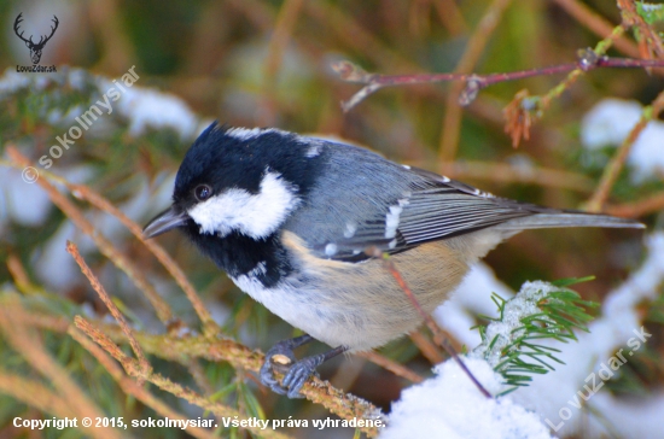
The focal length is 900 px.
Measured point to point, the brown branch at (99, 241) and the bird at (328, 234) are 4.9 centimeters apart.
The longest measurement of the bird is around 11.0 centimeters.
